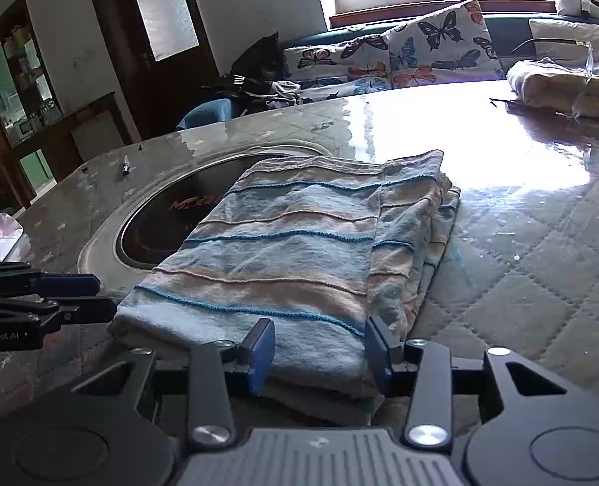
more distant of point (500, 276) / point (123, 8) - point (123, 8)
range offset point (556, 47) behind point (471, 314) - 3.9 feet
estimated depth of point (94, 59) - 7.7 feet
